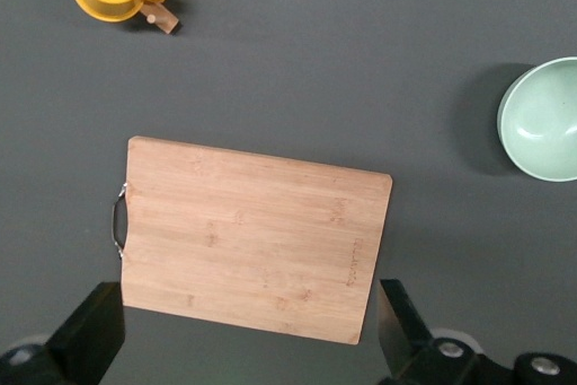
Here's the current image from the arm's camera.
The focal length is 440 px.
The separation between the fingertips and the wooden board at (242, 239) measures 40.6 centimeters.
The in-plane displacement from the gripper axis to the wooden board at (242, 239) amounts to 3.8 centimeters to the left and 9.6 centimeters down.
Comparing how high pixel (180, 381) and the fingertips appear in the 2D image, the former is lower.
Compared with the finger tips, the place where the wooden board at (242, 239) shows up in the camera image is higher.
